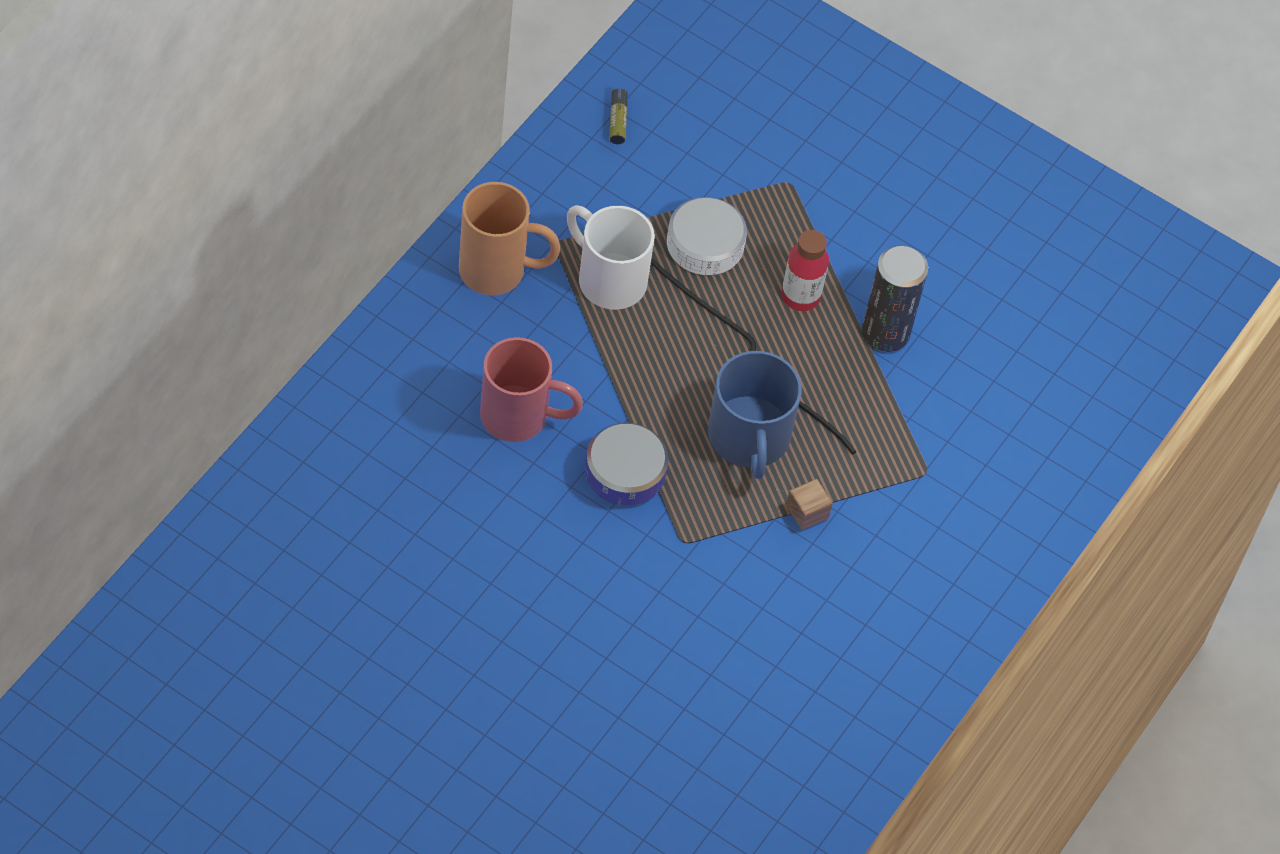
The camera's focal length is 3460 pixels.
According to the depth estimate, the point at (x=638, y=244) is 3.7 m from the camera.
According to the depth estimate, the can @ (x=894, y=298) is 3.6 m from the camera.
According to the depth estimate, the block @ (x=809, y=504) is 3.6 m from the camera.
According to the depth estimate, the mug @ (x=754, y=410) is 3.7 m from the camera.
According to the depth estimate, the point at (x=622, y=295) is 3.7 m from the camera.
